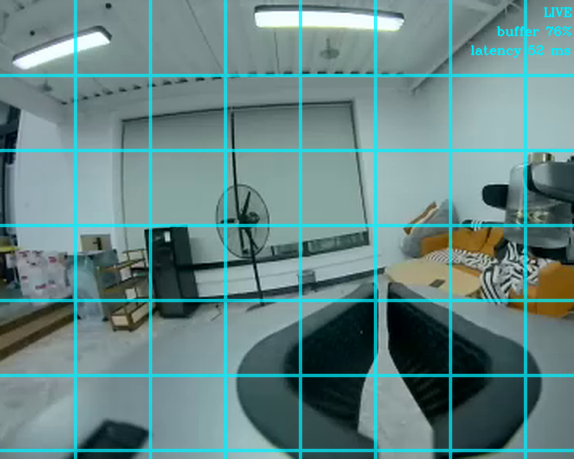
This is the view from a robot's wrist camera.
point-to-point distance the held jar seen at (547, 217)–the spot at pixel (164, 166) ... 399cm.
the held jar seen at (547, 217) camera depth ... 14cm.
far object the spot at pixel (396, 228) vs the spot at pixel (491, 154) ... The spot at pixel (396, 228).
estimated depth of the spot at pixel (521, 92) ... 121cm.
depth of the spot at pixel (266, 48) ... 233cm.
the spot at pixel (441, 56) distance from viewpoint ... 194cm.
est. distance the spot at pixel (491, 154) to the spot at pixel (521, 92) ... 77cm.
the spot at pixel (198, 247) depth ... 357cm.
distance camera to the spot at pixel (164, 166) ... 349cm.
